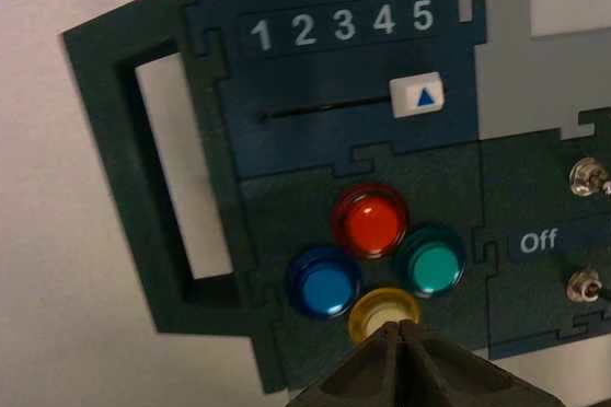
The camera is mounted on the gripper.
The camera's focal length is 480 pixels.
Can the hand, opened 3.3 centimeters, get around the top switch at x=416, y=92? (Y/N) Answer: Y
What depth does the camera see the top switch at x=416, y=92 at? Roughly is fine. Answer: 17 centimeters
